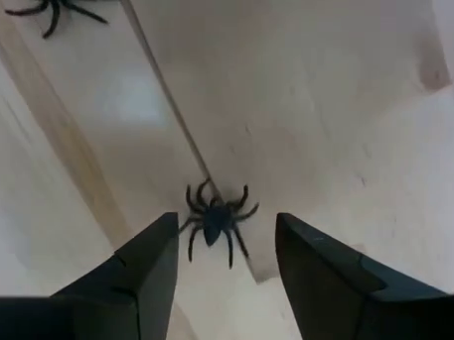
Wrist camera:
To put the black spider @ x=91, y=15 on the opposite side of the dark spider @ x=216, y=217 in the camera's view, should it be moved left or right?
right

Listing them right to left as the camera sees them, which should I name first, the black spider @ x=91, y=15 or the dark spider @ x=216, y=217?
the dark spider

